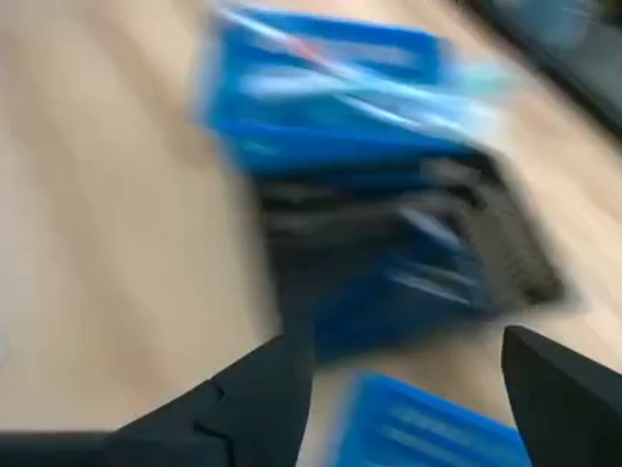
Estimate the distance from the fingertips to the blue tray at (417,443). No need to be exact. 5 inches
